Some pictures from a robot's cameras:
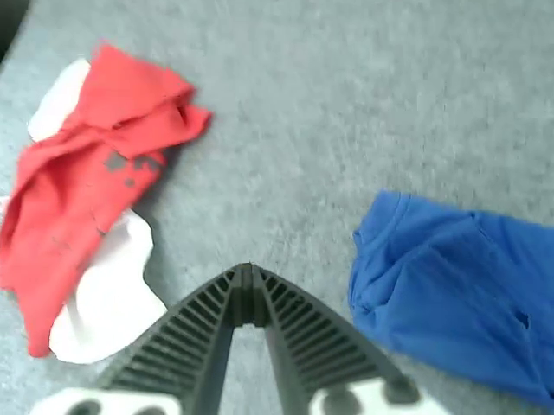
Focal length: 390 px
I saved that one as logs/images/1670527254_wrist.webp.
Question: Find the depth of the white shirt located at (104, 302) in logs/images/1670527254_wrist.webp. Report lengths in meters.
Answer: Around 0.322 metres.

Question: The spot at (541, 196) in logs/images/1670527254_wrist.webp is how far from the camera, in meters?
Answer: Around 0.326 metres.

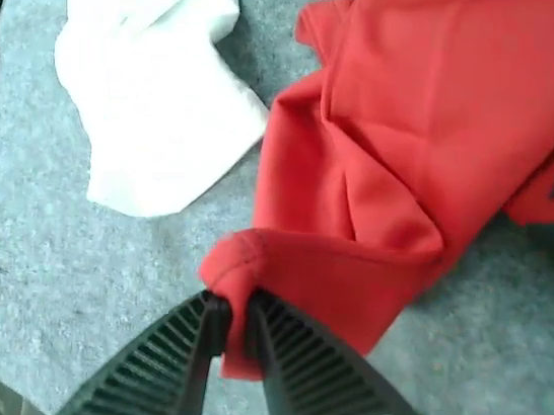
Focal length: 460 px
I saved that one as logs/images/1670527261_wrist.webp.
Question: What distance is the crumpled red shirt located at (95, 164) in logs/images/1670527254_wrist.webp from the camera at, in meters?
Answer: Around 0.358 metres.

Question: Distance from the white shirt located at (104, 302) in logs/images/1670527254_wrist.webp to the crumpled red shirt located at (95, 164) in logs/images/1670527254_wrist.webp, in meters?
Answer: Around 0.126 metres.

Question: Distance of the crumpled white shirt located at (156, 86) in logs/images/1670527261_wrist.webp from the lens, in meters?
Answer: Around 0.223 metres.

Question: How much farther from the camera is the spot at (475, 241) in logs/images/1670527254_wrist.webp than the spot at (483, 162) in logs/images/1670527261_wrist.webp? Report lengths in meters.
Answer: 0.153 metres.

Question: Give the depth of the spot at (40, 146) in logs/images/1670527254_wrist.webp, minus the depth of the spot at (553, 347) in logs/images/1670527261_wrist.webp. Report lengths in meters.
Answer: 0.212 metres.

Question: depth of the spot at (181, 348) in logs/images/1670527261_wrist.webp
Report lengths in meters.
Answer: Around 0.101 metres.

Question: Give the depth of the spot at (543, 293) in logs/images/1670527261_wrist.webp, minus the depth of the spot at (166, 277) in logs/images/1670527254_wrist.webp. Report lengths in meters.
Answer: -0.198 metres.

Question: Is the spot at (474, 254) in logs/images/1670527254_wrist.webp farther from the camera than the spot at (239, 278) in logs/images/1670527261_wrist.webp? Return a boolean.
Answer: True

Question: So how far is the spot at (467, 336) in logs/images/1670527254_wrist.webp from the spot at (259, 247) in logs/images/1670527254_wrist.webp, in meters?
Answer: Around 0.174 metres.

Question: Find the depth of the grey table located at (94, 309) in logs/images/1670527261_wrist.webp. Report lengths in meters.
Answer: Around 0.281 metres.

